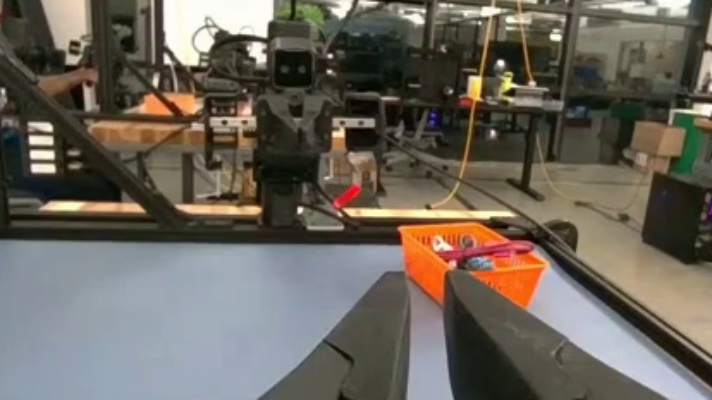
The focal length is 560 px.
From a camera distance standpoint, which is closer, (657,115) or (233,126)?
(233,126)

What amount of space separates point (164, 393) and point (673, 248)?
3559 millimetres

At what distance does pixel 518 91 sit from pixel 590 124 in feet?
4.23

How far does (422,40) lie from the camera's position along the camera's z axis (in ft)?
15.37

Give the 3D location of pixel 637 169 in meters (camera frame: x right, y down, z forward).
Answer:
(2.729, -0.301, 5.245)

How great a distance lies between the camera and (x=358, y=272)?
0.68 metres

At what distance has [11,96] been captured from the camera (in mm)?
692

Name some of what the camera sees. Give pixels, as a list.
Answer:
- orange tray [472,260]

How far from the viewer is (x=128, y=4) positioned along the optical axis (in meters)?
3.58

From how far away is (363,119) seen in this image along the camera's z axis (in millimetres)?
655

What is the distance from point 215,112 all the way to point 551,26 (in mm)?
3999

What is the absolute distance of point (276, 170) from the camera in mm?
750

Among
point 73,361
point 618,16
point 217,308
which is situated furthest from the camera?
point 618,16

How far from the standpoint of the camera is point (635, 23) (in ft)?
15.97

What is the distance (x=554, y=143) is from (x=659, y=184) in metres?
1.88

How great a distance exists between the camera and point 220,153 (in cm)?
168.6

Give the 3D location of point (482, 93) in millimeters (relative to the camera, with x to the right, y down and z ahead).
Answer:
(987, -827, 4283)

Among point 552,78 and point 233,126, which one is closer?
point 233,126
